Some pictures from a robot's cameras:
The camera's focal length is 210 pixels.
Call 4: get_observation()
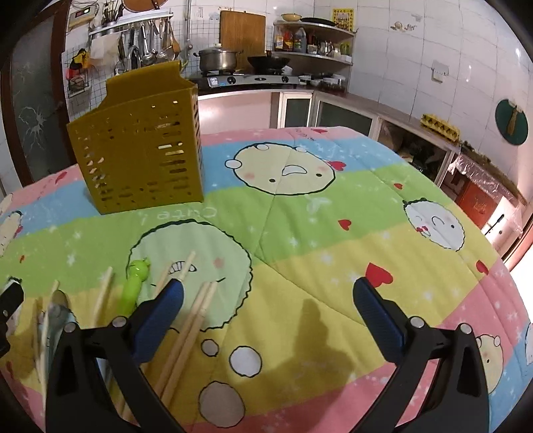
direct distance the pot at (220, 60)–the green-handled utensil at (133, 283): 1.307 m
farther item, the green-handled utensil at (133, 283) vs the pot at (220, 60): the pot
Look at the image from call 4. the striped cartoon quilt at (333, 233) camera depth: 0.191 m
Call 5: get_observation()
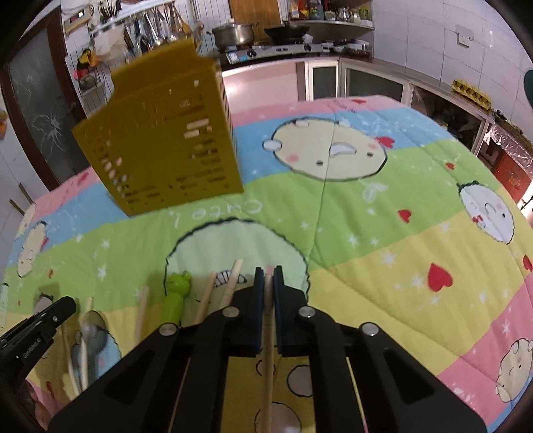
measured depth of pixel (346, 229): 0.160 m
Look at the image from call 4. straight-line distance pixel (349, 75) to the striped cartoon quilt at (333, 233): 2.005 m
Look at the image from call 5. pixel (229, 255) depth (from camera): 0.160 m
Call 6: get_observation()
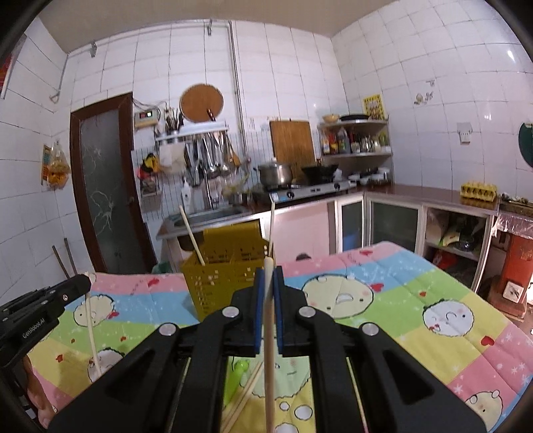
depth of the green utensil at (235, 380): 0.206 m
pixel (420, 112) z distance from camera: 1.272 m
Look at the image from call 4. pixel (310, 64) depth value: 1.657 m
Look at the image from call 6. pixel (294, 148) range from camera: 1.849 m
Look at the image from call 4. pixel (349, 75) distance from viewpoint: 1.476 m
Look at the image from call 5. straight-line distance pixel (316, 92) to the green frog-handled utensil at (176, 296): 1.466 m
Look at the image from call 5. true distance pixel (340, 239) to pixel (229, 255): 0.089 m
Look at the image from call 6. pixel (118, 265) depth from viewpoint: 1.438 m
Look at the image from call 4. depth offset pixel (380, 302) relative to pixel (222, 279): -0.077 m
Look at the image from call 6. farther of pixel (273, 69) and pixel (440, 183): pixel (273, 69)
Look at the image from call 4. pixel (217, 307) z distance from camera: 0.139 m
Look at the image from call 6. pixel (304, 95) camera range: 1.824 m
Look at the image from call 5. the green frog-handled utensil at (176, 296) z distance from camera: 0.133 m
